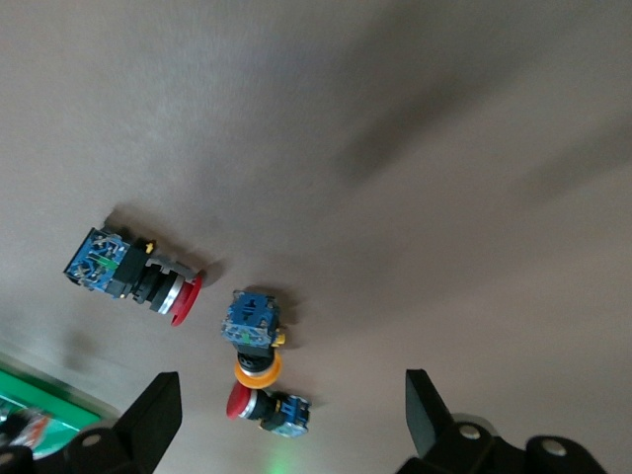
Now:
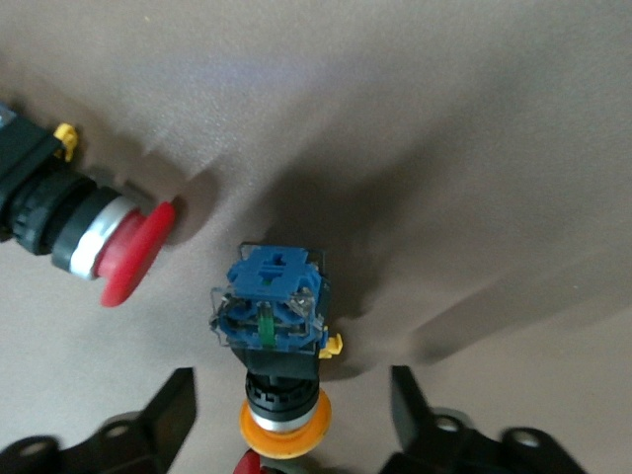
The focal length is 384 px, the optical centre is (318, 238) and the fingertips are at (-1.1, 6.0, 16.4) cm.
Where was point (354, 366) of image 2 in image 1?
[295, 344]
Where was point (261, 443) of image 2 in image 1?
[245, 381]
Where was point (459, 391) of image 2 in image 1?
[350, 357]
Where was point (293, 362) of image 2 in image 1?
[258, 350]
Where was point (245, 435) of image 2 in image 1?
[238, 377]
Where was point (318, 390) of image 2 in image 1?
[274, 358]
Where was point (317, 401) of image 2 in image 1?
[273, 363]
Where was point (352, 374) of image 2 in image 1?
[295, 347]
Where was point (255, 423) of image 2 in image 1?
[242, 372]
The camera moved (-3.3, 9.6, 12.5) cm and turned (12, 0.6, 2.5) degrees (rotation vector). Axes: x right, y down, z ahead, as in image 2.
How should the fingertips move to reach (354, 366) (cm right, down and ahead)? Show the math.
Match in image 1: (295, 344)
Lens distortion: small
With the camera's turn undone = (295, 344) rotated by (-12, -0.6, -2.5) degrees = (296, 439)
Disparity in y = 439 − 366 = 73 px
Pixels from centre = 439 − 238 = 201 px
Depth = (focal length × move down − pixels from centre × move ahead) ÷ disparity = (384 × 9.6 − 201 × 12.5) ÷ 73 = (3686.4 − 2512.5) ÷ 73 = 1173.9 ÷ 73 = 16.1 cm
Right of the camera = (x − centre x) × depth ÷ focal length = (354 − 318) × 16.1 ÷ 384 = 1.5 cm
Down from the camera = (y − centre y) × depth ÷ focal length = (366 − 238) × 16.1 ÷ 384 = 5.4 cm
From the fingertips = (right, down, depth) − fingertips = (1.5, 5.4, 16.1) − (-1.1, 6.0, 16.4) = (2.6, -0.6, -0.3) cm
Is that point where the fingertips would close? maybe
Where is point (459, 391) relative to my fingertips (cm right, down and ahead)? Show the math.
Match in image 1: (350, 357)
Lens distortion: small
With the camera's turn undone = (350, 357) rotated by (-12, -0.6, -2.5) degrees = (356, 451)
Disparity in x = 356 − 459 = -103 px
Pixels from centre = 356 − 318 = 38 px
Depth = (focal length × move right − pixels from centre × move ahead) ÷ disparity = (384 × (-3.3) − 38 × 12.5) ÷ (-103) = (-1267.2 − 475) ÷ (-103) = -1742.2 ÷ (-103) = 16.9 cm
Right of the camera = (x − centre x) × depth ÷ focal length = (459 − 318) × 16.9 ÷ 384 = 6.2 cm
Down from the camera = (y − centre y) × depth ÷ focal length = (391 − 238) × 16.9 ÷ 384 = 6.7 cm
From the fingertips = (right, down, depth) − fingertips = (6.2, 6.7, 16.9) − (-1.1, 6.0, 16.4) = (7.3, 0.7, 0.5) cm
Is that point where the fingertips would close? no
